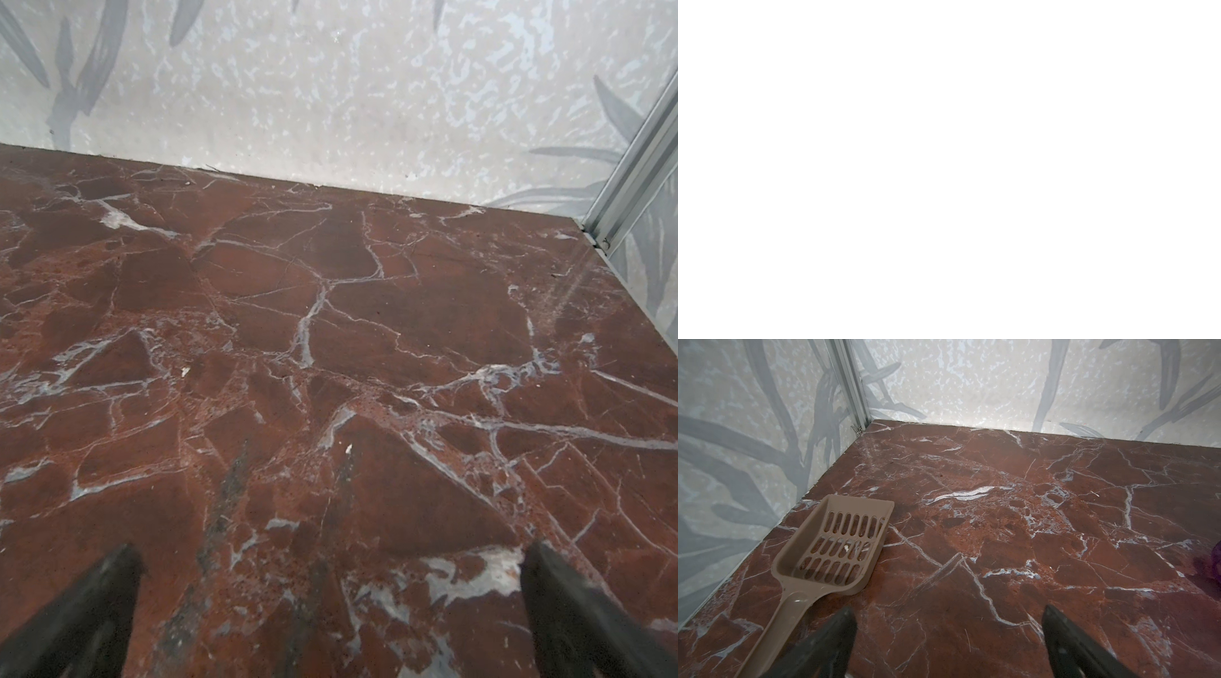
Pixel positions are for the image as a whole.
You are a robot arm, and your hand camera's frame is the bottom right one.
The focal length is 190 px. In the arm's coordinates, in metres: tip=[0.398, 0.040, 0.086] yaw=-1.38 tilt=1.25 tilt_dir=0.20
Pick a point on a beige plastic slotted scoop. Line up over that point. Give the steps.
Beige plastic slotted scoop: pixel (836, 550)
Where the gripper would land: (948, 652)
Gap right in the picture ≈ -0.116 m
Gap up in the picture ≈ 0.081 m
Picture right, in the arm's axes = (cos(yaw), sin(yaw)) = (cos(-1.38), sin(-1.38)) = (0.190, -0.982)
Picture up, in the arm's axes = (-sin(yaw), cos(yaw)) = (0.982, 0.190)
Move = gap right · picture right + gap up · picture up = -0.116 · (0.190, -0.982) + 0.081 · (0.982, 0.190) = (0.058, 0.129) m
New position = tip + move = (0.398, 0.040) + (0.058, 0.129) = (0.456, 0.169) m
Length of the move = √(0.058² + 0.129²) = 0.141 m
Lined up before the move (within 0.02 m)? 0.141 ≥ 0.02, so no
